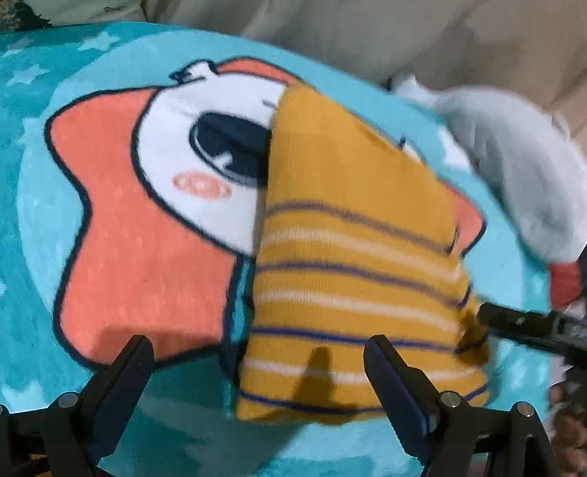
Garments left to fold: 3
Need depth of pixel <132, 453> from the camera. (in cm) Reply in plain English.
The range from the camera to pixel <132, 453> is 14.0 centimetres.
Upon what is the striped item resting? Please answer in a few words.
A blue cartoon-print fabric
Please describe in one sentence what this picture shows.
A mustard-yellow fabric item with dark and light stripes lies on a blue cloth printed with a cartoon character, with dark gripper fingers visible at the lower edge.
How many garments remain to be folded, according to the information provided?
There are 3 garments left to fold.
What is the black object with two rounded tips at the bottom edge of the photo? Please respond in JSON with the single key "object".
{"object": "robot gripper"}
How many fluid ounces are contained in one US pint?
16 US fluid ounces
